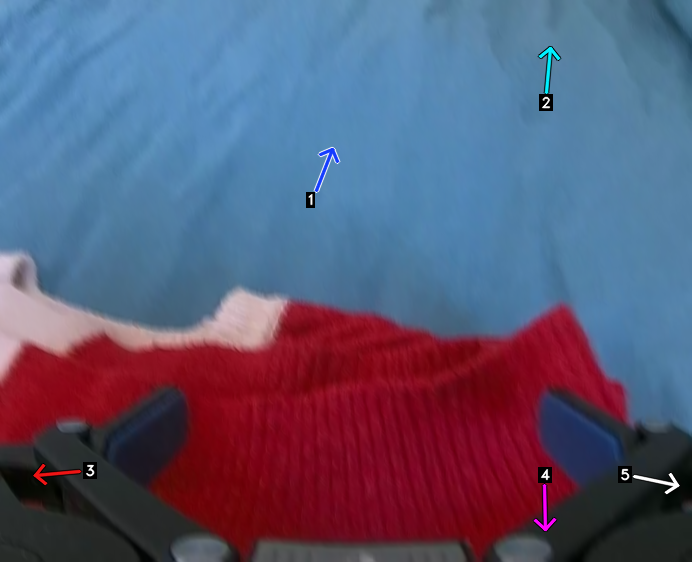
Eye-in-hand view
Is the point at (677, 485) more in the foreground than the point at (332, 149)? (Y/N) Y
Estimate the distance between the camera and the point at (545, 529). 6.2 cm
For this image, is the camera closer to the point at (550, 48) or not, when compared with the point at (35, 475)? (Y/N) N
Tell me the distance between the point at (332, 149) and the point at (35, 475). 30.9 cm
